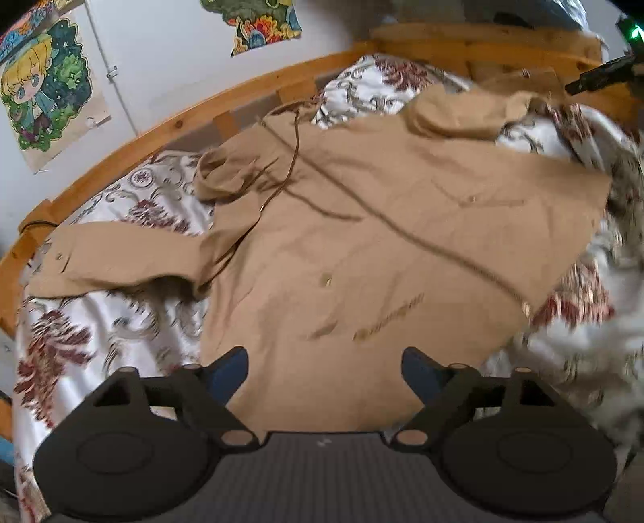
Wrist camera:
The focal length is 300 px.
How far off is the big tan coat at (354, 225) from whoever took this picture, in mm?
418 millimetres
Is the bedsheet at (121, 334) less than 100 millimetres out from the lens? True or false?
False
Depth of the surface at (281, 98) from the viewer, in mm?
707 millimetres
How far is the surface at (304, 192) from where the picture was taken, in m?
0.508 metres
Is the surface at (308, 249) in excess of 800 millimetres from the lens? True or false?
False
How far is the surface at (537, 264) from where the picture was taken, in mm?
274 millimetres
